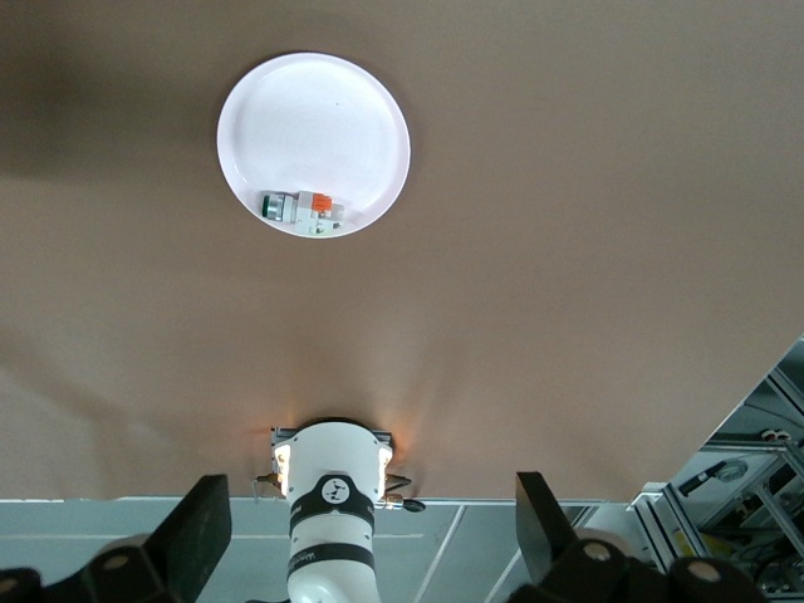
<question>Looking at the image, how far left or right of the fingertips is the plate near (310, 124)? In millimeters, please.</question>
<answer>76 mm left</answer>
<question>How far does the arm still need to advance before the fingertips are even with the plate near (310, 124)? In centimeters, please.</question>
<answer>32.9 cm</answer>
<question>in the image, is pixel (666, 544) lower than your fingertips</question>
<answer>yes</answer>
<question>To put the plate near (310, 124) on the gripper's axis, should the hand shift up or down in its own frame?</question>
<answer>up</answer>
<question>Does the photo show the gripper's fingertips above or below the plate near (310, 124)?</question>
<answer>below</answer>
